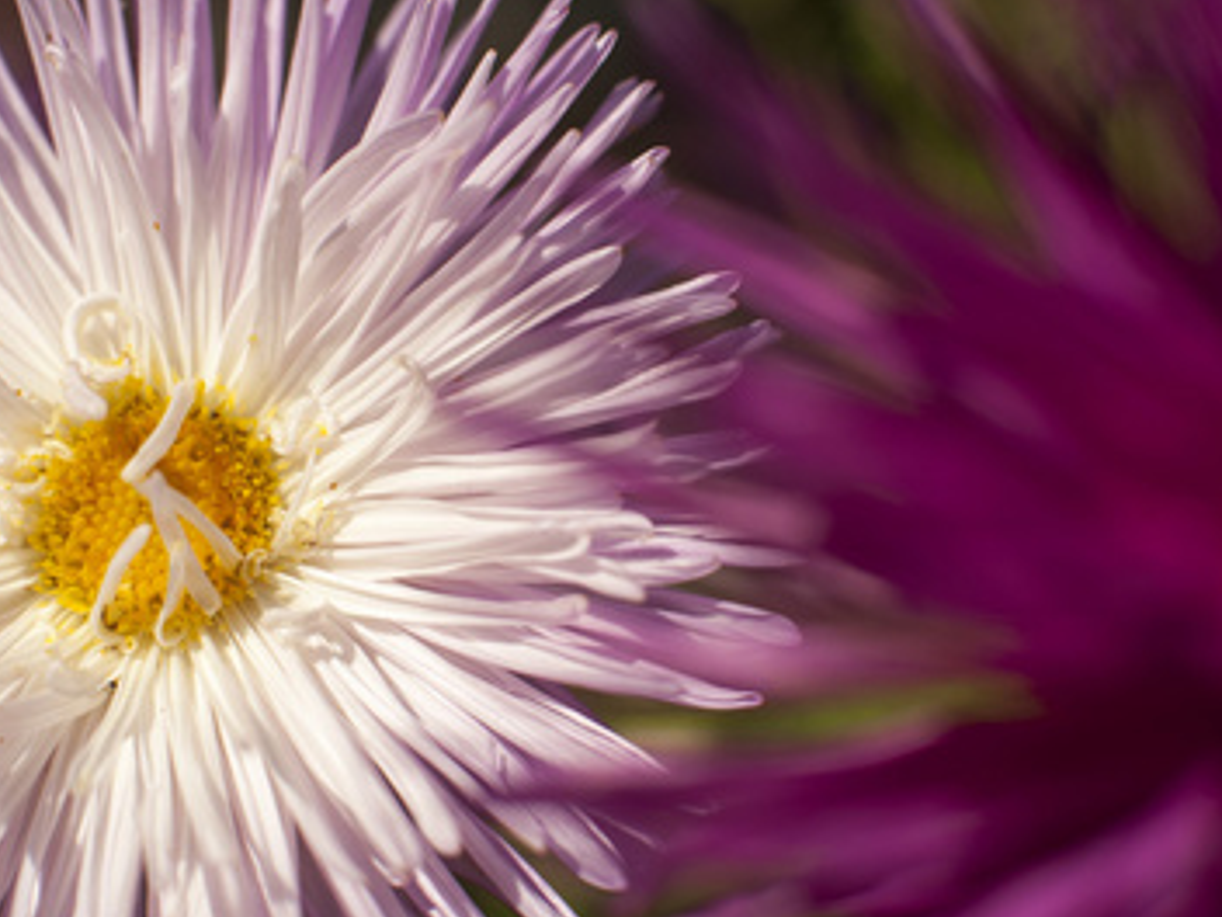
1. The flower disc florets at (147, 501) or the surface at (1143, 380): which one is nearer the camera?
the surface at (1143, 380)
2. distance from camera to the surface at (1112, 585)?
111mm
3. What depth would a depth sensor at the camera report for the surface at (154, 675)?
164mm
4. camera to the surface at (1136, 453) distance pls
115mm
